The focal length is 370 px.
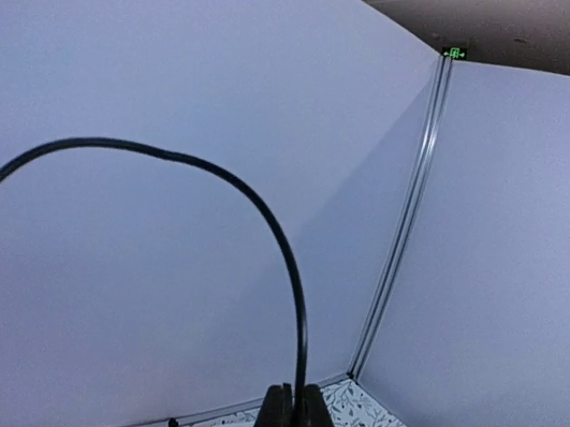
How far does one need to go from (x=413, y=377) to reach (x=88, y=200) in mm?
879

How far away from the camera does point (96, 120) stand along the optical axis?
1.523 ft

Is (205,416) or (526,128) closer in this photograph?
(526,128)

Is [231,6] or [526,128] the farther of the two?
[526,128]

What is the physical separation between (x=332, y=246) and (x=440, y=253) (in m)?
0.28

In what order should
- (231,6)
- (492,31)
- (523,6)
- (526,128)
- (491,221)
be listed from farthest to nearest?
(492,31), (523,6), (491,221), (526,128), (231,6)

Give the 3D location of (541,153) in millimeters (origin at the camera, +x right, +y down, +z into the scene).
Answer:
(548, -128, 644)

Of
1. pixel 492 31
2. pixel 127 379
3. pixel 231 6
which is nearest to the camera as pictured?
pixel 231 6

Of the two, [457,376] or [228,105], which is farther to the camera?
[457,376]

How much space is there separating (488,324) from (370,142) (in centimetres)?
50.1

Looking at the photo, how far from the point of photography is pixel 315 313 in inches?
33.80

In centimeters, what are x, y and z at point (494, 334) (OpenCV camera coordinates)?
(47.8, 27.7, 71.3)

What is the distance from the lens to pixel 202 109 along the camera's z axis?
54.9 centimetres

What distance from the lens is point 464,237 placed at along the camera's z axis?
79.9 cm

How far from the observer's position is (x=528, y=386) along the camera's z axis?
62.5 centimetres

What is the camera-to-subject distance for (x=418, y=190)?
901 millimetres

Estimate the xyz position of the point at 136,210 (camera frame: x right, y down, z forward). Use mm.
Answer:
(-233, -4, 544)

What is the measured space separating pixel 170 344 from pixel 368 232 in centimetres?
52.2

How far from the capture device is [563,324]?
1.913 feet

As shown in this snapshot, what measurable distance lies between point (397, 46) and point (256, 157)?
41.8 cm

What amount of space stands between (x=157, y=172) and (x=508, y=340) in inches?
31.23

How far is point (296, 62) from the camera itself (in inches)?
24.05

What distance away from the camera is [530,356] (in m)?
0.63
